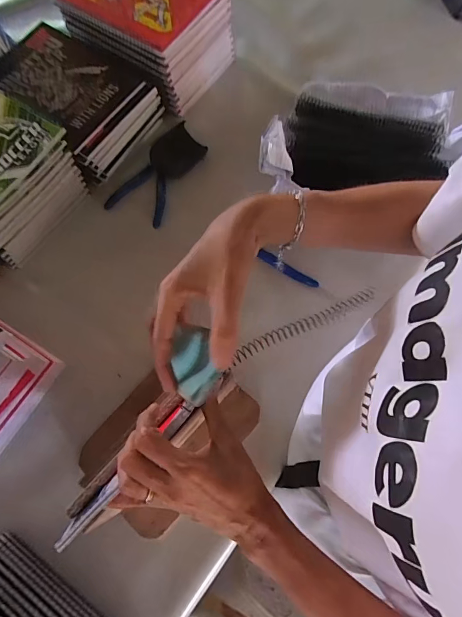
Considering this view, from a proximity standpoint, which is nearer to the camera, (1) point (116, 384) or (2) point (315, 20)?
(1) point (116, 384)

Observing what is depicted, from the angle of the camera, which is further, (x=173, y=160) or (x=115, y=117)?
(x=173, y=160)

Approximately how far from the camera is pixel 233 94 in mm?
638

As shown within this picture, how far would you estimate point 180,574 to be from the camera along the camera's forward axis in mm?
422

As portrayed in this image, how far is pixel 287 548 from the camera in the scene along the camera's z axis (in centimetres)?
30.2

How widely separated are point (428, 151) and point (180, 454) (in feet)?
1.793

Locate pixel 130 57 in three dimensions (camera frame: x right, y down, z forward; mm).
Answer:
(-140, -349, 543)

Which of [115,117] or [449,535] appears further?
[115,117]

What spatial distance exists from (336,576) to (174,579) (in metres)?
0.207

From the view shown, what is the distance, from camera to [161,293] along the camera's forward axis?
0.317 meters

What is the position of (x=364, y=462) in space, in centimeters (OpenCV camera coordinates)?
(9.1, 10.6, 26.2)

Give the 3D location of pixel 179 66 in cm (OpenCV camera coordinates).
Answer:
(-7.2, -33.4, 53.6)

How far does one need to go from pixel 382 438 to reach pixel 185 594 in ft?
1.049

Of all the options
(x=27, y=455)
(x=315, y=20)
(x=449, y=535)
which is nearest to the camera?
(x=449, y=535)

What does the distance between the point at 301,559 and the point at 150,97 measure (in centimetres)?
57.0

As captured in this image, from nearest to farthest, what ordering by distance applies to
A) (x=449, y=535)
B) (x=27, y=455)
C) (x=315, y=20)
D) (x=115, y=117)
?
(x=449, y=535)
(x=27, y=455)
(x=115, y=117)
(x=315, y=20)

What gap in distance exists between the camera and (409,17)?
650 mm

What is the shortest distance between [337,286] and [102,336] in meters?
0.321

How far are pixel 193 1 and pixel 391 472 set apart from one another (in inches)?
24.10

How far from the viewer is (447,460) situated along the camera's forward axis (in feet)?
0.659

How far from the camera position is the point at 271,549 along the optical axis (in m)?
0.306

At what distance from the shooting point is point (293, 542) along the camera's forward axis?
0.306 m

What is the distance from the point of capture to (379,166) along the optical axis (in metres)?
0.577
